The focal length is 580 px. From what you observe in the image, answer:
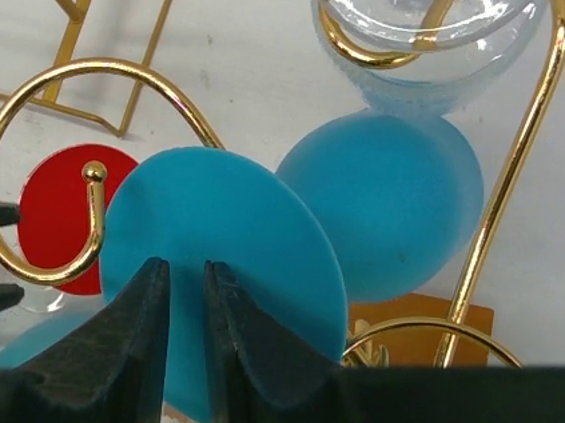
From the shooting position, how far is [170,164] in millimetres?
144

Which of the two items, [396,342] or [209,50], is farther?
[209,50]

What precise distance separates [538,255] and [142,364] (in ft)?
1.432

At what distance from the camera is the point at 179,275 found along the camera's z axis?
145 mm

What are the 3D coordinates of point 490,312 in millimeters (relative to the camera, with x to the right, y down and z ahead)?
(150, 74, 453)

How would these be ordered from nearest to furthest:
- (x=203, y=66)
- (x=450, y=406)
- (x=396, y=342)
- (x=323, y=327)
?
(x=450, y=406) < (x=323, y=327) < (x=396, y=342) < (x=203, y=66)

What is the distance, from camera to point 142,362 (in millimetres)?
86

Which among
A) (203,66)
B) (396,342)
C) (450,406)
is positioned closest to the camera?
(450,406)

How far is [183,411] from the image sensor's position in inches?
5.86

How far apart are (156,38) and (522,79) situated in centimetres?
29.6

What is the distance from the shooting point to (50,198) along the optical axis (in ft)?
1.005

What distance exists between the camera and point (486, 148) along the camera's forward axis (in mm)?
474

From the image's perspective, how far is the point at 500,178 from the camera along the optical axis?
1.439 feet

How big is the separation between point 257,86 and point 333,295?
36.4 centimetres

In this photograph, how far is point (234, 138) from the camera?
1.565 feet

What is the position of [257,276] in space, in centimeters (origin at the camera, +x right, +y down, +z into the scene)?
(-0.7, 1.6, 14.3)

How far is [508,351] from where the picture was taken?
45.1cm

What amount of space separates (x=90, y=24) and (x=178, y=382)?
1.383ft

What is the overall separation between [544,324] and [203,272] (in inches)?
15.44

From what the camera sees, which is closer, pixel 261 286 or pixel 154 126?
pixel 261 286

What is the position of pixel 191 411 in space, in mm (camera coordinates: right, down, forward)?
(-24, 52, 149)

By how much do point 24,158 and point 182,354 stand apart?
391 mm
